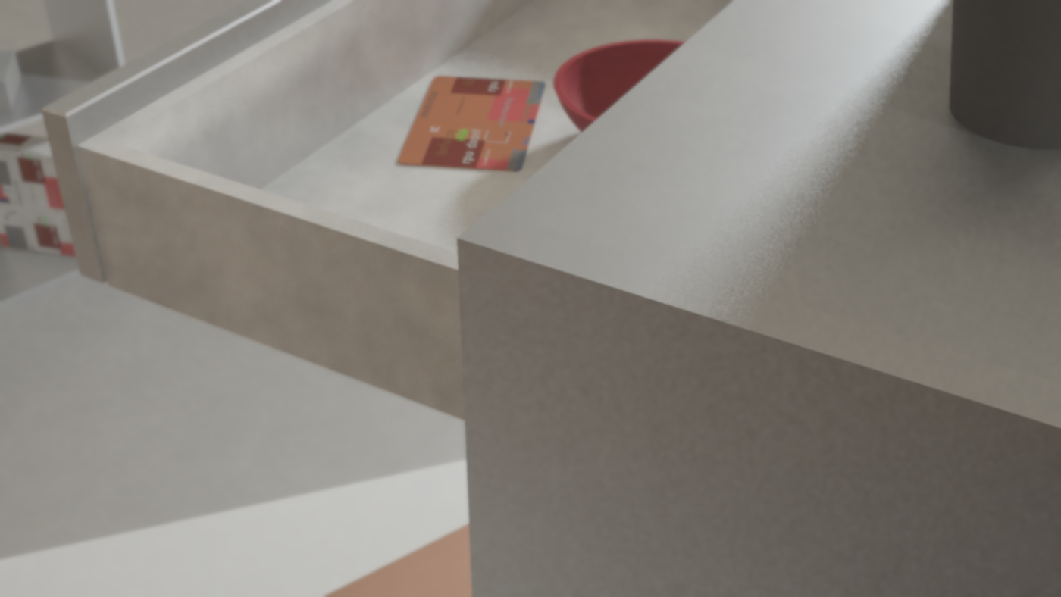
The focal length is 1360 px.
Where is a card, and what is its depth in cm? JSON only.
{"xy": [474, 123], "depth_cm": 61.0}
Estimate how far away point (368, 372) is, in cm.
46.0
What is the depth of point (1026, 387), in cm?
31.5
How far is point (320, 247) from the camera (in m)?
0.440
